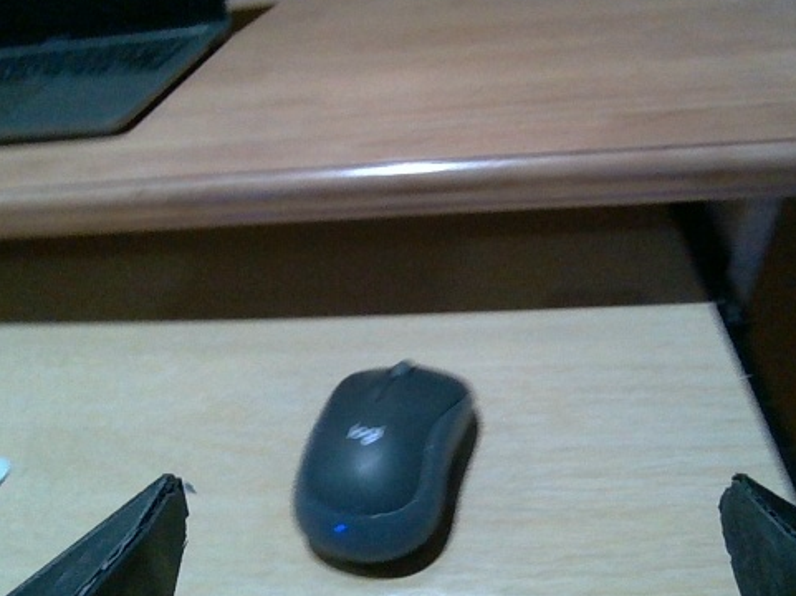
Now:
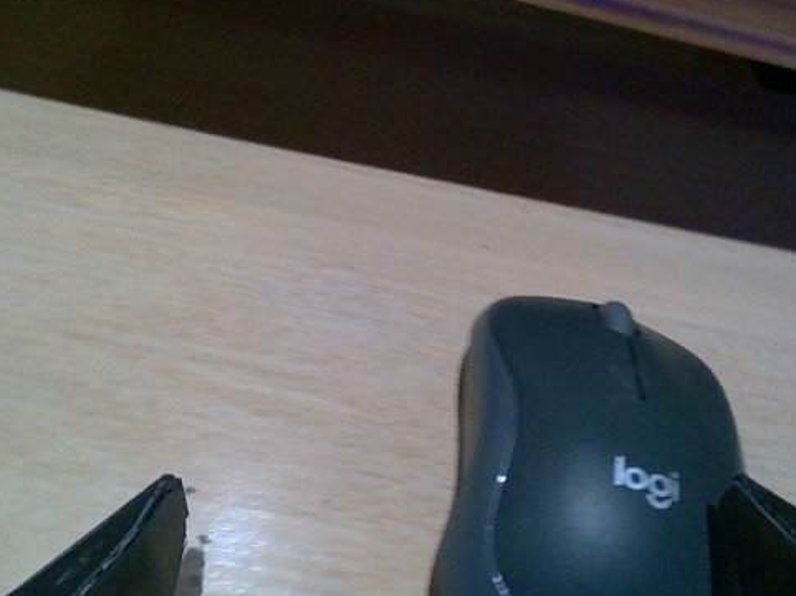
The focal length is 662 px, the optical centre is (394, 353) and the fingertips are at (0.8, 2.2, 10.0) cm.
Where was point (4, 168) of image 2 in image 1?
[127, 360]
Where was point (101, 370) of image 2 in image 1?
[163, 445]
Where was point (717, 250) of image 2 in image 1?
[536, 319]
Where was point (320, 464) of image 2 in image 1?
[262, 471]
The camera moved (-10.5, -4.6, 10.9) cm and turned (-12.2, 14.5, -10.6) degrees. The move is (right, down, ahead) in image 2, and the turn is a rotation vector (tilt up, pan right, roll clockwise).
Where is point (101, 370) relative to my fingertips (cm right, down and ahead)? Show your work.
In image 1: (163, 445)
Lens distortion: small
Corrected for the turn = (163, 445) rotated by (12.2, -14.5, 10.6) degrees = (-49, 239)
Parallax in x = -49 − 101 = -150 px
Pixels from centre = -49 − 394 = -443 px
Depth = (focal length × move right − pixels from centre × move ahead) / parallax = (662 × (-10.5) − (-443) × 10.9) / (-150) = (-6951 − (-4828.7)) / (-150) = -2122.3 / (-150) = 14.1 cm
Right of the camera = (x − centre x) × depth / focal length = (101 − 394) × 14.1 / 662 = -6.2 cm
Down from the camera = (y − centre y) × depth / focal length = (370 − 353) × 14.1 / 662 = 0.4 cm
Offset = (right, down, depth) − fingertips = (-6.2, 0.4, 14.1) − (0.8, 2.2, 10.0) = (-7.0, -1.8, 4.1) cm
Would the fingertips close on that exact spot? no
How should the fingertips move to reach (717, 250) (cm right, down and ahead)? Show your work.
In image 1: (536, 319)
Lens distortion: small
Corrected for the turn = (536, 319) rotated by (12.2, -14.5, 10.6) degrees = (385, 188)
Parallax in x = 385 − 717 = -332 px
Pixels from centre = 385 − 394 = -9 px
Depth = (focal length × move right − pixels from centre × move ahead) / parallax = (662 × (-10.5) − (-9) × 10.9) / (-332) = (-6951 − (-98.1)) / (-332) = -6852.9 / (-332) = 20.6 cm
Right of the camera = (x − centre x) × depth / focal length = (717 − 394) × 20.6 / 662 = 10.1 cm
Down from the camera = (y − centre y) × depth / focal length = (250 − 353) × 20.6 / 662 = -3.2 cm
Offset = (right, down, depth) − fingertips = (10.1, -3.2, 20.6) − (0.8, 2.2, 10.0) = (9.3, -5.4, 10.6) cm
Would the fingertips close on that exact spot? no
